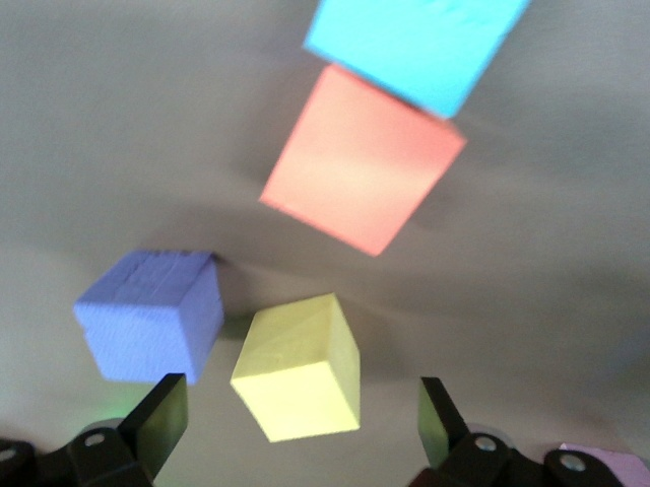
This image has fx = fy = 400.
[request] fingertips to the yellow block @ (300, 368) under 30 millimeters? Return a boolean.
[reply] false
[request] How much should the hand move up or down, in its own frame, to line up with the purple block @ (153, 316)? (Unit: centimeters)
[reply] The up/down move of the end effector in its own frame that lines it up with the purple block @ (153, 316) is 2.1 centimeters up.
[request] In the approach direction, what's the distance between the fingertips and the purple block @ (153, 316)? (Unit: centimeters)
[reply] Around 4.8 centimeters to go.
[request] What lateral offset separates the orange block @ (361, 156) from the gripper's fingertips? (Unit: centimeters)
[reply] For the orange block @ (361, 156): 2.4 centimeters to the right.
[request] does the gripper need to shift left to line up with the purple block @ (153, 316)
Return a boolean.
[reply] true
